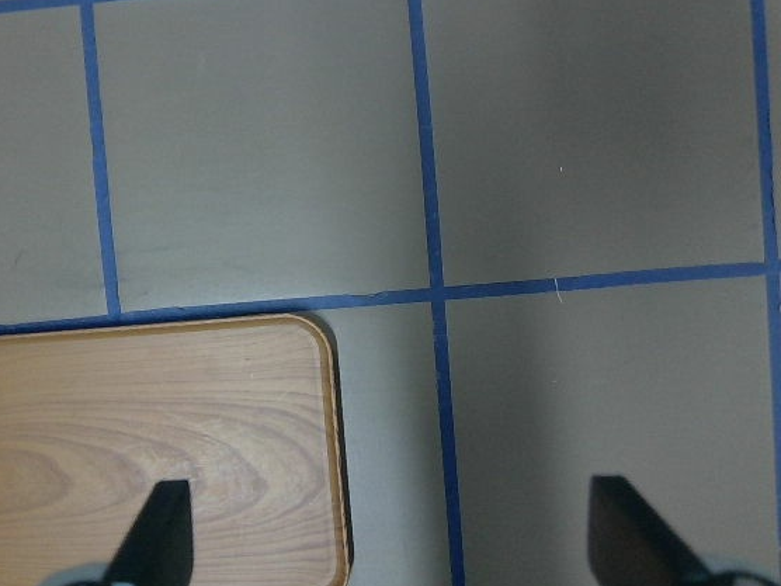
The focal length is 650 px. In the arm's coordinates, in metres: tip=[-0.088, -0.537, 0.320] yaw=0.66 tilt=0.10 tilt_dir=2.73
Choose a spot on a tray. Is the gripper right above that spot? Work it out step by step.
Tray: pixel (55, 429)
Spot straight below the gripper: (373, 326)
Offset right in the picture ≈ -0.243 m
Offset up in the picture ≈ -0.076 m
Picture right, in the arm's axes = (cos(yaw), sin(yaw)) = (cos(0.66), sin(0.66)) = (0.790, 0.613)
Picture up, in the arm's axes = (-sin(yaw), cos(yaw)) = (-0.613, 0.790)
Move = offset right × picture right + offset up × picture up = -0.243 × (0.790, 0.613) + (-0.076) × (-0.613, 0.790) = (-0.145, -0.209) m
Goal = tip + move = (-0.088, -0.537) + (-0.145, -0.209) = (-0.233, -0.746) m
Length of the move = √((-0.145)² + (-0.209)²) = 0.254 m
Lined up (within 0.02 m)? 0.254 ≥ 0.02, so no
